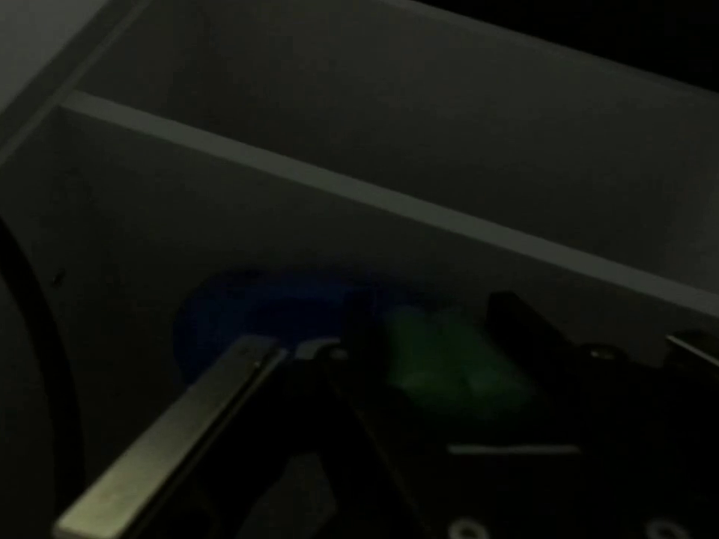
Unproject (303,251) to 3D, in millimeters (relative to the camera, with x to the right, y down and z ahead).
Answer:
(-20, -7, 199)

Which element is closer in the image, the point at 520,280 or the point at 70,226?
the point at 520,280

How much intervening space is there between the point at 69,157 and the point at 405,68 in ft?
0.503

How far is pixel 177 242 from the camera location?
219mm

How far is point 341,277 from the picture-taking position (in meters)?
0.196

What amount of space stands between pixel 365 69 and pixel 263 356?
19.1 centimetres

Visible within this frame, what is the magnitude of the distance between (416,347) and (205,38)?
0.209 m

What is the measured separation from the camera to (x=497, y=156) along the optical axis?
27.8cm

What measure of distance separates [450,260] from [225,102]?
18.4 cm

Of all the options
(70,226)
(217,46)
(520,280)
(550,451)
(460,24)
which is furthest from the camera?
(217,46)

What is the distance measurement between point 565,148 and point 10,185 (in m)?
0.231

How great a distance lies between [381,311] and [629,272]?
0.077m

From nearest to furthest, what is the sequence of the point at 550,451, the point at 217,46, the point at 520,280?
the point at 550,451, the point at 520,280, the point at 217,46

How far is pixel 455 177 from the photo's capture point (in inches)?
11.55

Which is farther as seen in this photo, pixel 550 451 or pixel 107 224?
pixel 107 224

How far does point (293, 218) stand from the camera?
18.8cm

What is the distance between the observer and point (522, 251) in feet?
0.555

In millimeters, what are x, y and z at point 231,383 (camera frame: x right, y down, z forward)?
(-26, 23, 110)

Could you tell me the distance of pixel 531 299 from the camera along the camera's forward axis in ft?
0.600

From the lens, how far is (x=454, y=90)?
0.861ft

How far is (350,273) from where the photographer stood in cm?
20.1

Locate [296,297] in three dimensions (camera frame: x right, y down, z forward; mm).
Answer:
(-21, 9, 183)

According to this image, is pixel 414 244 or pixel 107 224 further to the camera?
pixel 107 224
